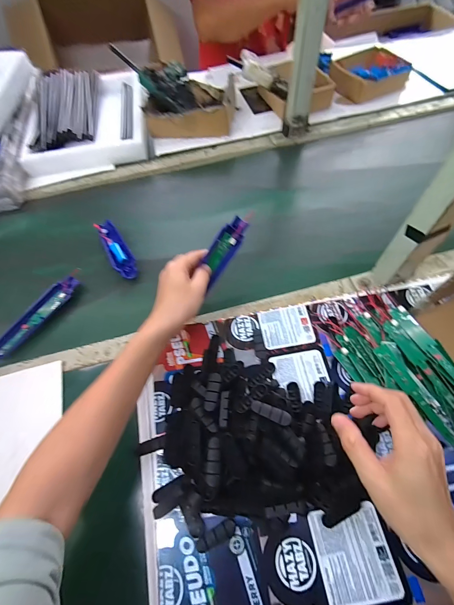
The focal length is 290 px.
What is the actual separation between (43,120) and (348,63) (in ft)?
2.766

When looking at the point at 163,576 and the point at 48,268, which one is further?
the point at 48,268

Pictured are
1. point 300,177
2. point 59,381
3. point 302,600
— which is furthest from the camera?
point 300,177

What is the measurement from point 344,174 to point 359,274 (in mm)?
296

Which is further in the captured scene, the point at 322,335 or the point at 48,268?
the point at 48,268

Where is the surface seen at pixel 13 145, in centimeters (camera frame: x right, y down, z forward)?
(-50.2, -36.9, 67.3)

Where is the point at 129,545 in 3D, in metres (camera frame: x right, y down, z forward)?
(-0.120, 0.297, 0.350)

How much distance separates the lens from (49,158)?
27.15 inches

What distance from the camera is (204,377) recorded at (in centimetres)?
39.4

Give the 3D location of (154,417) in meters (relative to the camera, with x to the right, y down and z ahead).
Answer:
(-0.102, 0.161, 0.401)

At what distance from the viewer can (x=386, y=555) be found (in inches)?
12.31

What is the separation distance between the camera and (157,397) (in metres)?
0.413

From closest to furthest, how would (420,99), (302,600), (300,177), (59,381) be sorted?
(302,600), (59,381), (300,177), (420,99)

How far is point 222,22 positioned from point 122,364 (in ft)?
3.373

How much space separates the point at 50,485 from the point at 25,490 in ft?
0.065

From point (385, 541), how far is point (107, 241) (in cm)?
61.8

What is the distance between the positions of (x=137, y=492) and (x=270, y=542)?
6.89 inches

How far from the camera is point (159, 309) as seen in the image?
14.27 inches

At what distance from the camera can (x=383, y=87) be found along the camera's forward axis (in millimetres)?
775

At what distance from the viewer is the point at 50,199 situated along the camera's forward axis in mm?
700

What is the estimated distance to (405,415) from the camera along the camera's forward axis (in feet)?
0.854

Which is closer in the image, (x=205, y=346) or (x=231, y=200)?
(x=205, y=346)

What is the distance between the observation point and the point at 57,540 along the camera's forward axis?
0.251 m
